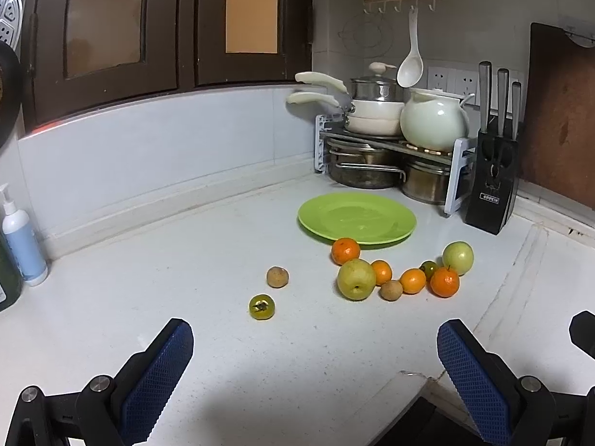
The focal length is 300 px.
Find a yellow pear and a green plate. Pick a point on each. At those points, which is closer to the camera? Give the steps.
Yellow pear: pixel (356, 279), depth ≈ 34.8 cm
Green plate: pixel (357, 218), depth ≈ 57.1 cm
Compare the depths: 34.8 < 57.1
Closer: yellow pear
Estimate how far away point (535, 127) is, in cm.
49.9
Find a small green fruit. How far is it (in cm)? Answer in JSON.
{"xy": [262, 306], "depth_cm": 32.8}
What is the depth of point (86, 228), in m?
0.459
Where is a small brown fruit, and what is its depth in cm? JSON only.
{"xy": [278, 277], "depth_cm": 38.0}
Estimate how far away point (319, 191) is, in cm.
70.2
